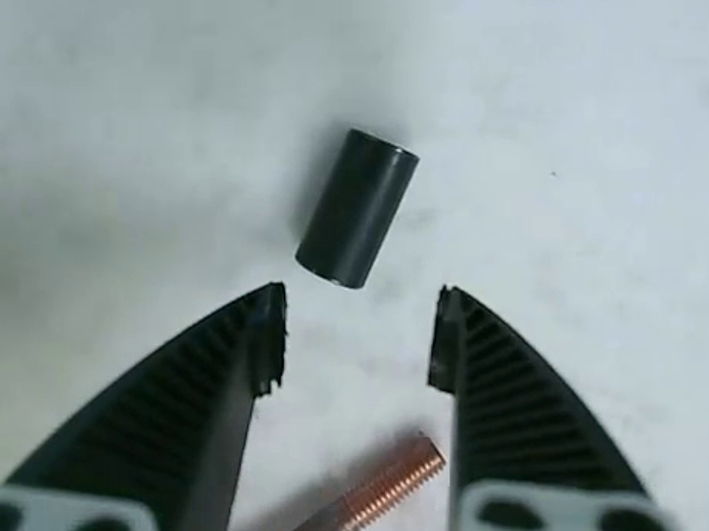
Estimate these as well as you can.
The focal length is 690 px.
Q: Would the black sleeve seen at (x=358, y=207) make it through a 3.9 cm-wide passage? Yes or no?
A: yes
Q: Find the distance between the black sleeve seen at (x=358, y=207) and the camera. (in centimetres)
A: 15 cm
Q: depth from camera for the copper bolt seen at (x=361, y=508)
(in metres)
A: 0.17 m
